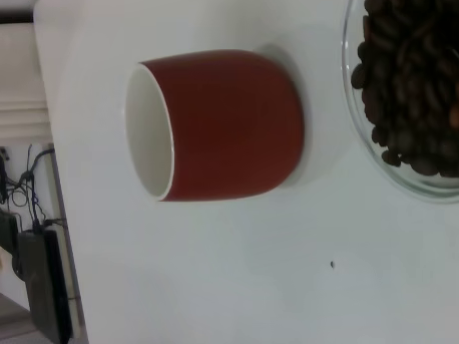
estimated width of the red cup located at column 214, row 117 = 112 millimeters
